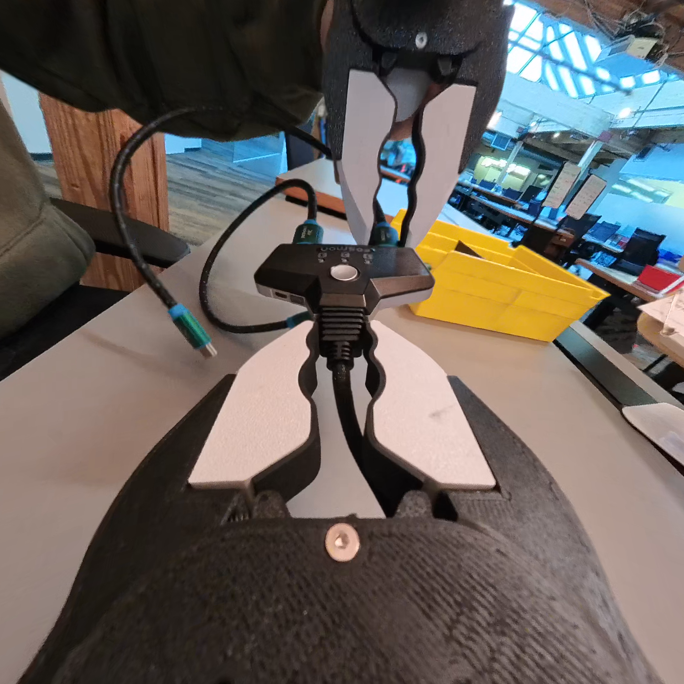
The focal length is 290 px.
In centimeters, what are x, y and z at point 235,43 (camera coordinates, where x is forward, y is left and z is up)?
(20.4, 7.6, 21.2)

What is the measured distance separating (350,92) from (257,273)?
10.8 centimetres

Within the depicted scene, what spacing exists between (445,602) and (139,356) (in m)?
0.24

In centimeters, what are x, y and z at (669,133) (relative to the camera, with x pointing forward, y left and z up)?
(496.7, -566.9, 361.6)

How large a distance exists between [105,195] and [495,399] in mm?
951

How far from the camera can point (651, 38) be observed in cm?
337.3

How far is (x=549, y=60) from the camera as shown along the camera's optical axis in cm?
492.2

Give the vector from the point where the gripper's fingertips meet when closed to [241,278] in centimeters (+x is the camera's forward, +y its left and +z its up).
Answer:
(21.0, 12.4, 7.1)

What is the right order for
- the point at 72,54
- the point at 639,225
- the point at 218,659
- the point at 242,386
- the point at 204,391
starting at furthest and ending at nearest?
the point at 639,225, the point at 72,54, the point at 204,391, the point at 242,386, the point at 218,659

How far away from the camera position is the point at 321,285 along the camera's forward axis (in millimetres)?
146

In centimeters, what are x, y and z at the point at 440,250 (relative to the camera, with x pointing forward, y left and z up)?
(55.7, -19.1, 17.7)

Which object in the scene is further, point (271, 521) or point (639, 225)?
point (639, 225)

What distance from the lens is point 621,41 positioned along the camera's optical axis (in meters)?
3.56

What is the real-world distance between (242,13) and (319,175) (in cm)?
89.9

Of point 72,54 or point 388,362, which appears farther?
point 72,54

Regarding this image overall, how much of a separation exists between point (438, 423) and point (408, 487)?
1.9 cm

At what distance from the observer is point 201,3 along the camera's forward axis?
0.20 meters

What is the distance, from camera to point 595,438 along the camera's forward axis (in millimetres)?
304

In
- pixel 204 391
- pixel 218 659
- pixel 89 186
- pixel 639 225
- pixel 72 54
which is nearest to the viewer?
pixel 218 659

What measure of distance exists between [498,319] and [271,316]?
339 mm

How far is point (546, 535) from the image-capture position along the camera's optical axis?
0.06 meters

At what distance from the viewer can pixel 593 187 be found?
8.056ft

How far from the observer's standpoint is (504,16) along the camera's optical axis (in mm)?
141

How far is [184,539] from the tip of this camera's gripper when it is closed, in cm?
10.6

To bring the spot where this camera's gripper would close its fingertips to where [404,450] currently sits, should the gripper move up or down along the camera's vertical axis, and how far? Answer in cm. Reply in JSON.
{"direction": "down", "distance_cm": 3.4}

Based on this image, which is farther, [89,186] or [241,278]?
[89,186]

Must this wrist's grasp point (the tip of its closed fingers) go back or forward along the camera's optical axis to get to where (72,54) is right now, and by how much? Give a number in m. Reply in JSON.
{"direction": "forward", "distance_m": 0.084}
